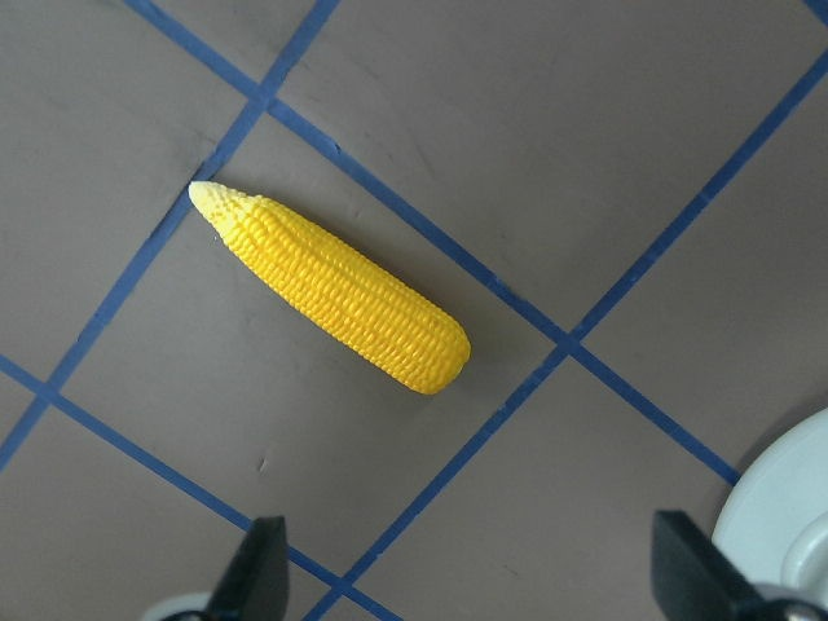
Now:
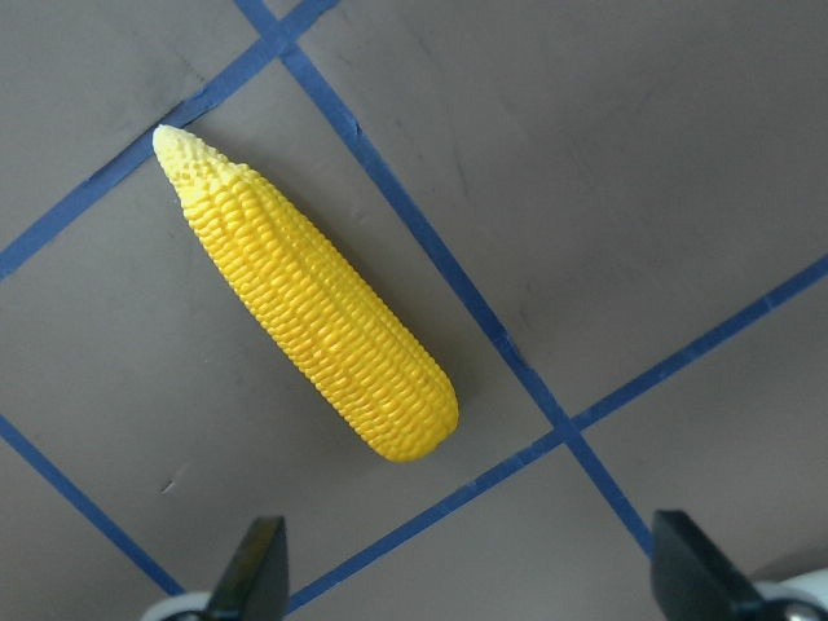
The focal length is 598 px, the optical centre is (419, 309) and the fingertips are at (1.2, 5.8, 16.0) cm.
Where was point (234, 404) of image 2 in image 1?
[298, 385]
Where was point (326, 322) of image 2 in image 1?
[347, 295]
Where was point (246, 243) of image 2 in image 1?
[274, 251]
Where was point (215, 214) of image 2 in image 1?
[246, 235]
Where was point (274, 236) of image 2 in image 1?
[293, 240]
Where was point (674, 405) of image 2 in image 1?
[652, 301]
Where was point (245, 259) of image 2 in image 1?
[276, 263]
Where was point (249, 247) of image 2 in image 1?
[276, 253]
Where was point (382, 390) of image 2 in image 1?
[402, 336]
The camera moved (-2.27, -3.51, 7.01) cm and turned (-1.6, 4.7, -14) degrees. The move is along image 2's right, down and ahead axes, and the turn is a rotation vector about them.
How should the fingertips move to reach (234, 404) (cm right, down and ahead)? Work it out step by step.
Match in image 1: (298, 385)
Lens distortion: small
Corrected for the turn = (298, 385) rotated by (1.6, -4.7, 14) degrees = (234, 332)
Parallax in y = 332 - 404 = -72 px
Pixels from centre = 332 - 309 = 23 px
Depth = (focal length · move down - pixels from centre · move ahead) / parallax = (598 · (-3.51) - 23 · 7.01) / (-72) = (-2098.98 - 161.23) / (-72) = -2260.21 / (-72) = 31.4 cm
Right of the camera = (x - centre x) · depth / focal length = (234 - 419) · 31.4 / 598 = -9.7 cm
Down from the camera = (y - centre y) · depth / focal length = (404 - 309) · 31.4 / 598 = 5.0 cm
Offset = (right, down, depth) - fingertips = (-9.7, 5.0, 31.4) - (1.2, 5.8, 16.0) = (-10.9, -0.8, 15.4) cm
Is that point where the fingertips would close? no
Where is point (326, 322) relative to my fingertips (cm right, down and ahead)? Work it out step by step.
Match in image 1: (347, 295)
Lens distortion: small
Corrected for the turn = (347, 295) rotated by (1.6, -4.7, 14) degrees = (305, 255)
Parallax in y = 255 - 322 = -67 px
Pixels from centre = 255 - 309 = -54 px
Depth = (focal length · move down - pixels from centre · move ahead) / parallax = (598 · (-3.51) - (-54) · 7.01) / (-67) = (-2098.98 - (-378.54)) / (-67) = -1720.44 / (-67) = 25.7 cm
Right of the camera = (x - centre x) · depth / focal length = (326 - 419) · 25.7 / 598 = -4.0 cm
Down from the camera = (y - centre y) · depth / focal length = (322 - 309) · 25.7 / 598 = 0.6 cm
Offset = (right, down, depth) - fingertips = (-4.0, 0.6, 25.7) - (1.2, 5.8, 16.0) = (-5.2, -5.2, 9.7) cm
Is that point where the fingertips would close? no
